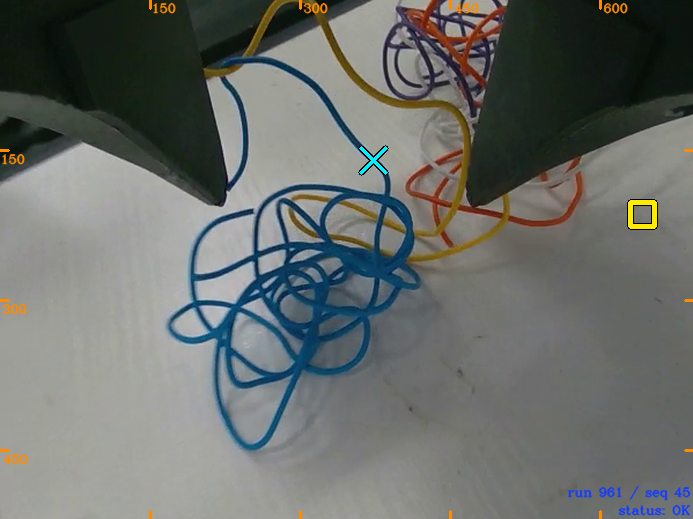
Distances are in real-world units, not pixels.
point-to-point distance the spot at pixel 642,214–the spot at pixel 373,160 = 99 mm.
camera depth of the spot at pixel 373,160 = 190 mm.
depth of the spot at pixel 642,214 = 143 mm.
